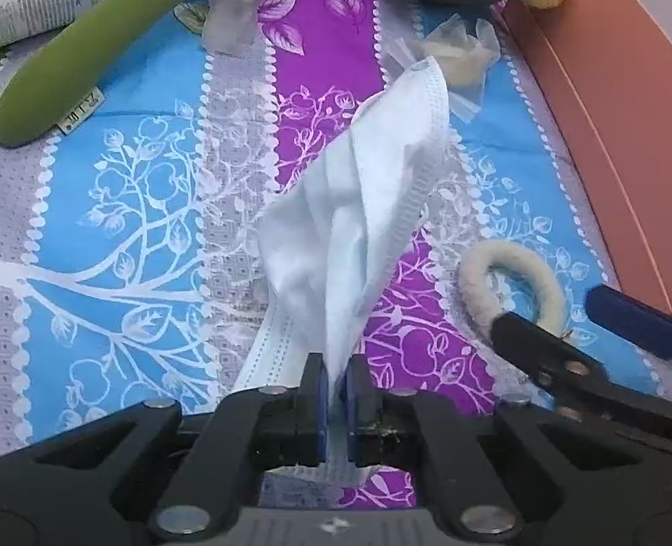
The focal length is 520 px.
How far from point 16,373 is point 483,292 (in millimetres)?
209

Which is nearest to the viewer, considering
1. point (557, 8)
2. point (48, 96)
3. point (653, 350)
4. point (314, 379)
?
point (314, 379)

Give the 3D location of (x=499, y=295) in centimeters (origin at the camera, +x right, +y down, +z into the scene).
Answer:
(8.4, 1.2, 25.6)

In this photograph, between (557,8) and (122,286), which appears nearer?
(122,286)

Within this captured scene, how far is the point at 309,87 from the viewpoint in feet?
0.979

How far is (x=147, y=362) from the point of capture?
0.636ft

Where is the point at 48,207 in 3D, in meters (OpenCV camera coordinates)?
(-0.133, -0.029, 0.212)

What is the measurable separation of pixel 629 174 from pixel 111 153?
30.6cm

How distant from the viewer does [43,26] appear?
0.255 meters

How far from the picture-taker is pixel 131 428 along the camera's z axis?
0.087 metres

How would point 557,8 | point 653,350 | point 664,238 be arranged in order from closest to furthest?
point 653,350 < point 664,238 < point 557,8

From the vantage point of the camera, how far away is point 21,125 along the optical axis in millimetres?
219

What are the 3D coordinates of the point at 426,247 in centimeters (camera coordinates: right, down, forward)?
(4.6, -1.3, 26.1)

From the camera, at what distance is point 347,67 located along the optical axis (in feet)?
1.053

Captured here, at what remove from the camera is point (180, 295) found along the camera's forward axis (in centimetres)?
21.3

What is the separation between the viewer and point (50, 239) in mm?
204

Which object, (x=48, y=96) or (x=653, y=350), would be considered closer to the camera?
(x=653, y=350)

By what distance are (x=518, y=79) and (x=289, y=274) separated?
0.997ft

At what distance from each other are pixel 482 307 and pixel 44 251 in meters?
0.202

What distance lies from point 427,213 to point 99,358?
179mm

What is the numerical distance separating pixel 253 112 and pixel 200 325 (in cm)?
12.9

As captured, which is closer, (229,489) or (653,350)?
(229,489)

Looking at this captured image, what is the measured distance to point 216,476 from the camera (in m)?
0.072
